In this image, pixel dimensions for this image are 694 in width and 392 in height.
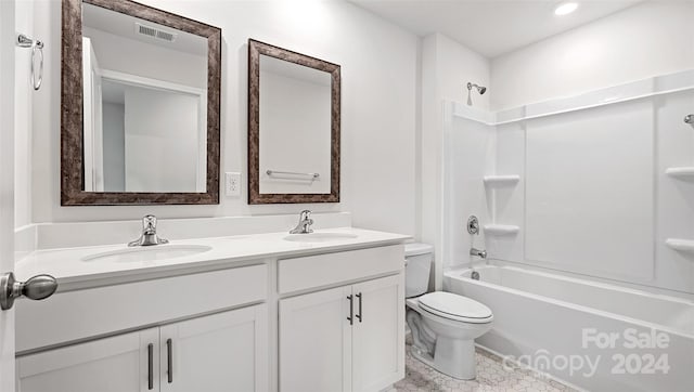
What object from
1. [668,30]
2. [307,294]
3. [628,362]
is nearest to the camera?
[307,294]

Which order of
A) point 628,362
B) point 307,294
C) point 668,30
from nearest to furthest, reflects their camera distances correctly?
point 307,294 → point 628,362 → point 668,30

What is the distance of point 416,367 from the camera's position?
1.97 metres

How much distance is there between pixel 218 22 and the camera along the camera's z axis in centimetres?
156

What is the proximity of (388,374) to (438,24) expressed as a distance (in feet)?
7.74

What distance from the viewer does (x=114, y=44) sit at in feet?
4.33

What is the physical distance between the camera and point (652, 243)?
2027mm

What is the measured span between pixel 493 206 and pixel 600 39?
1.47 m

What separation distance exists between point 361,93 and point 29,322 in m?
1.91

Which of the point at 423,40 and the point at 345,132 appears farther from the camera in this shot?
the point at 423,40

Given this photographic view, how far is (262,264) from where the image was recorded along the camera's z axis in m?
1.17

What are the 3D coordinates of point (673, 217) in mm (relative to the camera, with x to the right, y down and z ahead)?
(2052, 133, 1946)

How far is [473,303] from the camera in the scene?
1.95 meters

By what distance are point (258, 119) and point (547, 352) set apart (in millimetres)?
2177

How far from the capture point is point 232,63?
5.27ft

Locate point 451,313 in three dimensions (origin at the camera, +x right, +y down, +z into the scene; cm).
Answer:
(61, 68, 180)

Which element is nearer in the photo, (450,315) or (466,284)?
(450,315)

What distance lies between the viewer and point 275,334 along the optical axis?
3.93 feet

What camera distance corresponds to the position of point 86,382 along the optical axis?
0.85 m

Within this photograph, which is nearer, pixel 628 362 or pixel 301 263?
pixel 301 263

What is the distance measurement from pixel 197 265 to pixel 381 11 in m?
2.04

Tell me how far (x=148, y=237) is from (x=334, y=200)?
1.02m

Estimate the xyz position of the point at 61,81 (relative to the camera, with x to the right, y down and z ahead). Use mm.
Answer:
(-1113, -446, 1208)
